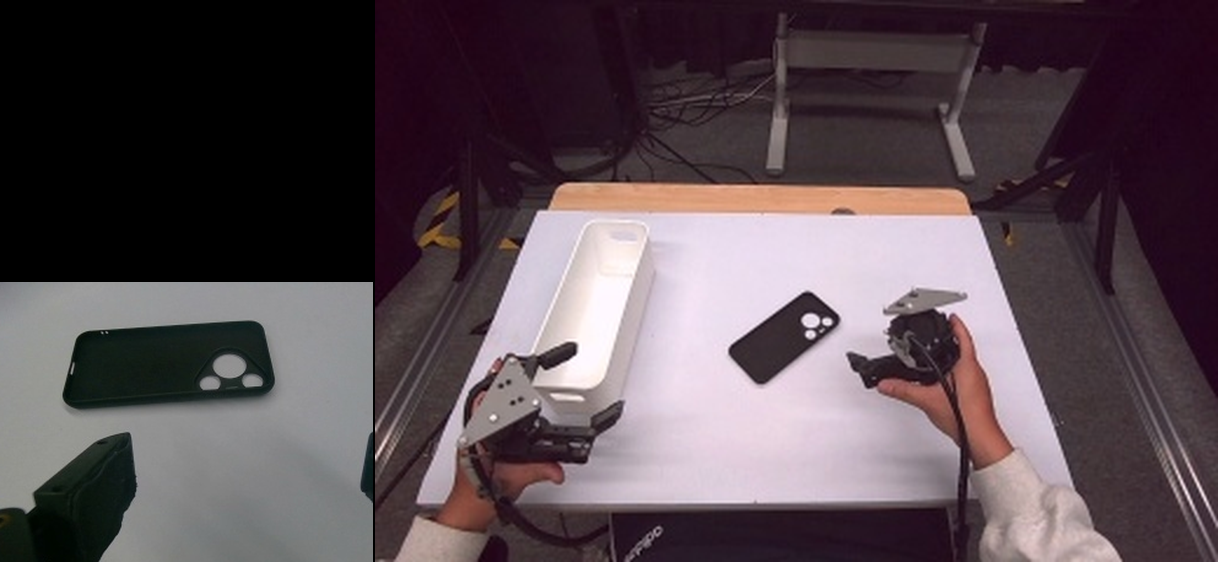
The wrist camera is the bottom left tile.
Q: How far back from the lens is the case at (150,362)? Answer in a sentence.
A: The camera sees the case at (150,362) at a depth of 8.9 in.
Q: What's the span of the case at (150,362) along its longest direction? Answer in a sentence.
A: The estimated length of the case at (150,362) is 6.7 in.
